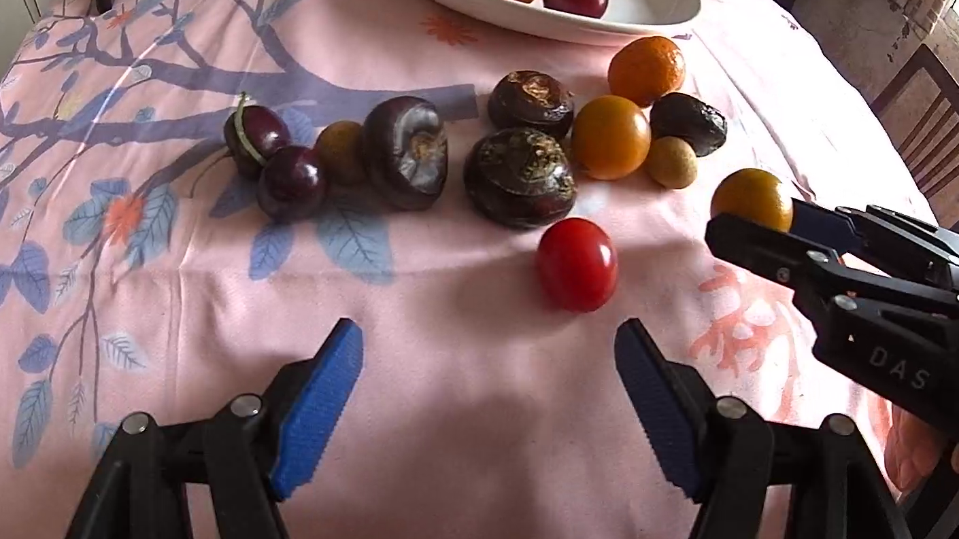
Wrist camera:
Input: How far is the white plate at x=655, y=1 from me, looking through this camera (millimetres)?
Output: 290 mm
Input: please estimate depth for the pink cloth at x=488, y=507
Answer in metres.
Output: 0.104 m
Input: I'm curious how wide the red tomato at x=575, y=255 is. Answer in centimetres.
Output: 2.7 cm
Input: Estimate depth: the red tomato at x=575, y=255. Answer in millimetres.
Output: 133 mm
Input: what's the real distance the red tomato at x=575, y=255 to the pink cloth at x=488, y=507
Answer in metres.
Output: 0.086 m
